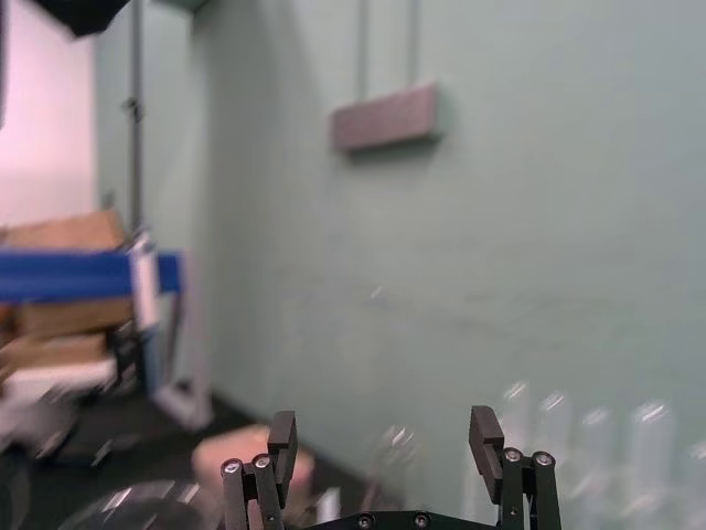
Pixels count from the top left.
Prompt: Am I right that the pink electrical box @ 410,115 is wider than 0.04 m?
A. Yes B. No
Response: A. Yes

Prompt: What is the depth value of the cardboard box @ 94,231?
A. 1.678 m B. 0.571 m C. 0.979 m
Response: A. 1.678 m

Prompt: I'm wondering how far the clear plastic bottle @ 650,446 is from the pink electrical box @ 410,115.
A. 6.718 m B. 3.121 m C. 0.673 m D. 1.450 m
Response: C. 0.673 m

